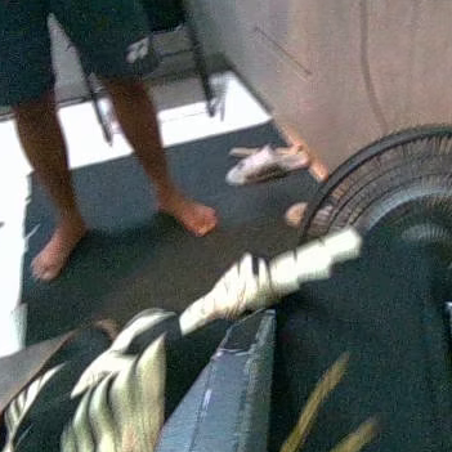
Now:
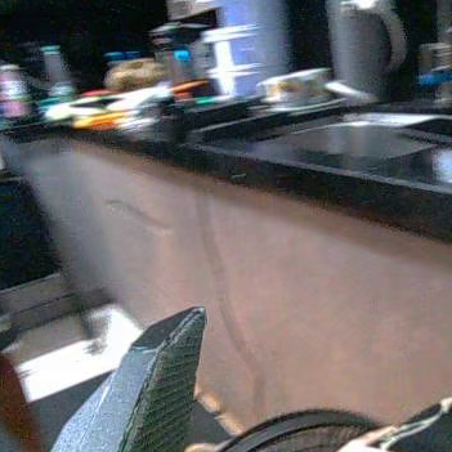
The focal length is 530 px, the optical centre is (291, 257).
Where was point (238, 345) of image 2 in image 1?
[370, 100]
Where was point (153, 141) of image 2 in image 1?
out of view
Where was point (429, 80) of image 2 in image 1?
out of view
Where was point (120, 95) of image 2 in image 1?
out of view
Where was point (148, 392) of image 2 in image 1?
on the gripper
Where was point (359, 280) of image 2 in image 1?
out of view
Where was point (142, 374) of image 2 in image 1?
on the gripper
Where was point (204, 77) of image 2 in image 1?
out of view
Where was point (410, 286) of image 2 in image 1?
out of view
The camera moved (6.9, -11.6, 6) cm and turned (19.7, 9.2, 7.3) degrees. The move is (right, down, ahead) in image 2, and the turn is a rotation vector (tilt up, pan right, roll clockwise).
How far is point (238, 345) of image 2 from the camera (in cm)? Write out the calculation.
Match in image 1: (370, 100)
Lens distortion: small
Corrected for the turn = (370, 100) rotated by (-19.7, -9.2, -7.3) degrees = (274, 284)
Shift in y = 284 - 345 = -61 px
Pixels from centre = 284 - 257 = 27 px
Depth = (focal length * move down - pixels from centre * move ahead) / shift = (530 * (-11.6) - 27 * 6) / (-61) = (-6148 - 162) / (-61) = -6310 / (-61) = 103.4 cm
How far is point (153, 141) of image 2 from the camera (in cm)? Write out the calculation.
Match in image 1: out of view, so can't triangulate
Depth by eye ~ 110.4 cm
